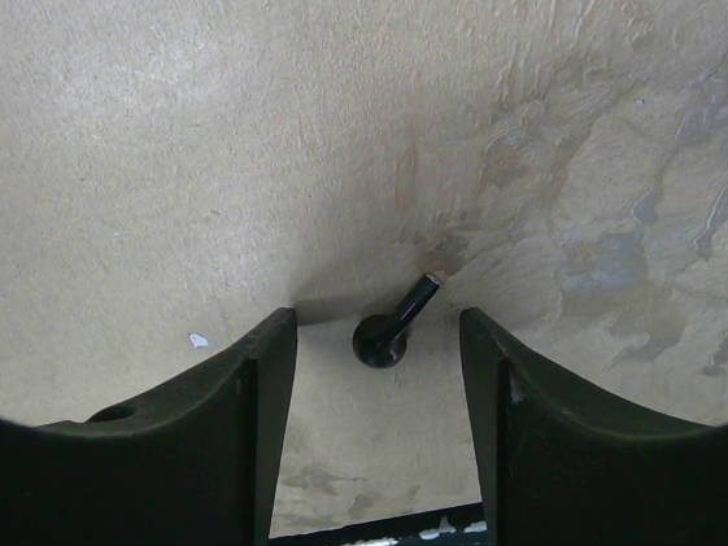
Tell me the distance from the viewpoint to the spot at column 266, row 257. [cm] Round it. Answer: 15 cm.
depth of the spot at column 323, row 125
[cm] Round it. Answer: 13 cm.
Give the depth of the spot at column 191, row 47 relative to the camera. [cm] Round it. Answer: 12 cm.
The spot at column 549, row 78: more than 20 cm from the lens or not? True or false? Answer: False.
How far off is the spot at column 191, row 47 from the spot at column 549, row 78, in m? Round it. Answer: 0.08 m.
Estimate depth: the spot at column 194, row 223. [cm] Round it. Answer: 14 cm.
